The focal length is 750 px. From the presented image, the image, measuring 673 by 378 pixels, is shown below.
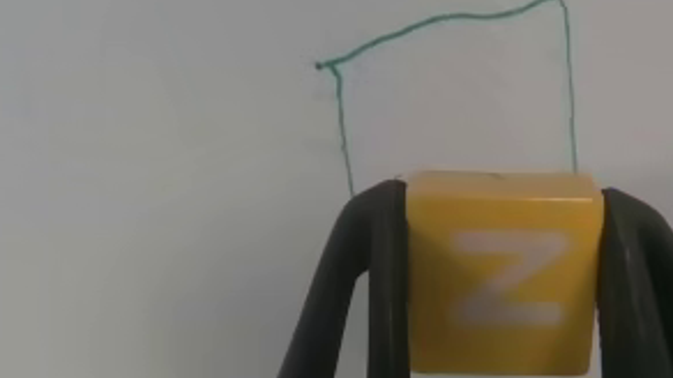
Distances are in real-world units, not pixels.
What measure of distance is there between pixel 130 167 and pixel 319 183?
0.124ft

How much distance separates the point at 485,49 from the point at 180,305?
84 millimetres

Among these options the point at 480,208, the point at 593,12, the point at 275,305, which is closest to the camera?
the point at 480,208

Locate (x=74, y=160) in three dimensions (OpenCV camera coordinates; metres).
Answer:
(-0.051, -0.005, 0.158)

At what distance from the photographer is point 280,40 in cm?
15.0

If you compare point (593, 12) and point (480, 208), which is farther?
point (593, 12)

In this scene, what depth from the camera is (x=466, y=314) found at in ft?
0.378

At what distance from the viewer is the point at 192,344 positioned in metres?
0.169

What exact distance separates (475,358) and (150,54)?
0.085 m

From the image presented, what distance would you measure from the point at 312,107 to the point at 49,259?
6.4 cm

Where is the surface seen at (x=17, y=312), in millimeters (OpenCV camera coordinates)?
(-67, 27, 168)

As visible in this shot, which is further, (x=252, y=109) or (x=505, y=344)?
(x=252, y=109)

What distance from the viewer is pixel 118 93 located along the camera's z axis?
15.4cm

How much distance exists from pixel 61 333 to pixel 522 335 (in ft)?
0.341

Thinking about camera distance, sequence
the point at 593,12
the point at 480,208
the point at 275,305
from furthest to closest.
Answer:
the point at 275,305 → the point at 593,12 → the point at 480,208

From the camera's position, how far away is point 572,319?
0.371 ft

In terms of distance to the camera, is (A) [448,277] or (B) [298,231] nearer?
(A) [448,277]

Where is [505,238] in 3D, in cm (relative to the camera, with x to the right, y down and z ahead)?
(2.6, 0.7, 11.1)

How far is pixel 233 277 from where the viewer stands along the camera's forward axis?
6.46 inches

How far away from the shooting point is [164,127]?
0.155m

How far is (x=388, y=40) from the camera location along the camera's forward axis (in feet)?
0.489

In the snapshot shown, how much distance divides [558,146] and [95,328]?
0.107 meters

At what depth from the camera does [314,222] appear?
0.525 ft
